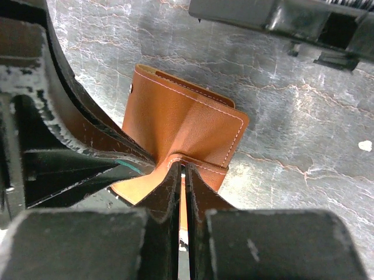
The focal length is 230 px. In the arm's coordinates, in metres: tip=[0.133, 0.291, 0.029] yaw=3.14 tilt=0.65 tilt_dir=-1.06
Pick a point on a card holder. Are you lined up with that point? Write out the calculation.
Card holder: at (181, 125)
Going straight down, the gripper lands at: (193, 154)
Error right in the image ≈ -0.003 m
Error up in the image ≈ 0.026 m
Image right, in the arm's axes = (cos(yaw), sin(yaw)) = (cos(3.14), sin(3.14)) = (-1.000, 0.002)
Image up, in the arm's axes = (-sin(yaw), cos(yaw)) = (-0.002, -1.000)
Move = error right × image right + error up × image up = -0.003 × (-1.000, 0.002) + 0.026 × (-0.002, -1.000) = (0.003, -0.026) m
New position = tip + move = (0.133, 0.291) + (0.003, -0.026) = (0.136, 0.265) m
Length of the move = √(0.003² + (-0.026)²) = 0.026 m
Lined up (within 0.02 m)? 0.026 ≥ 0.02, so no
